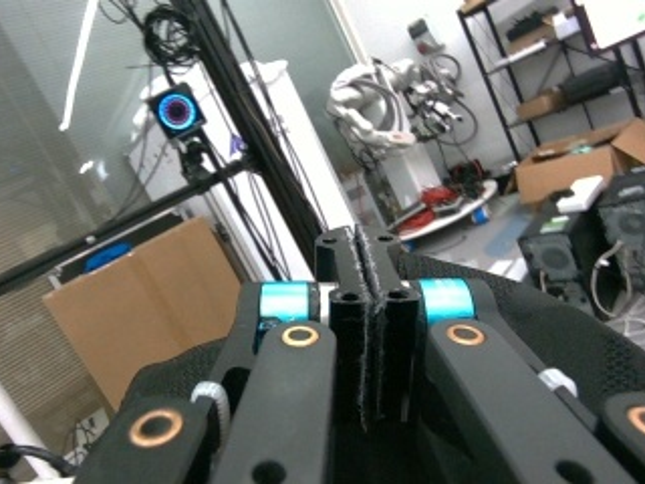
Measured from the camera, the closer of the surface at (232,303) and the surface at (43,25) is the surface at (232,303).
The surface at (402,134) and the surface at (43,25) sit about 7.3 ft from each other.
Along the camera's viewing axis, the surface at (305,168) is 7.8 ft out.
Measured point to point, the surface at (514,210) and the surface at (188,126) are 7.5 ft apart.
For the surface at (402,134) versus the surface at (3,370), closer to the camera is the surface at (3,370).
